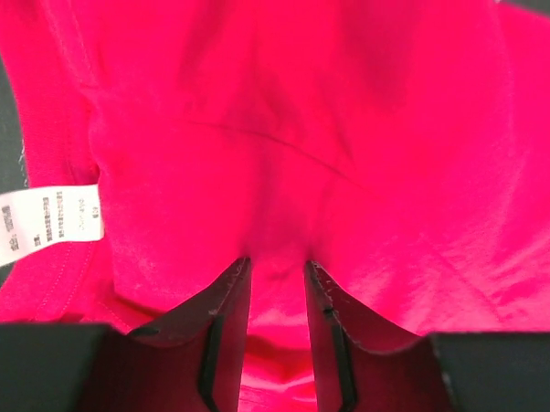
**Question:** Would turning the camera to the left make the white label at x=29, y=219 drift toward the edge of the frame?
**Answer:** no

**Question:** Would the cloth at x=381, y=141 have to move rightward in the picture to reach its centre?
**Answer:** no

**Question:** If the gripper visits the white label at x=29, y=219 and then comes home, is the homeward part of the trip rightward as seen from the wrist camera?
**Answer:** yes

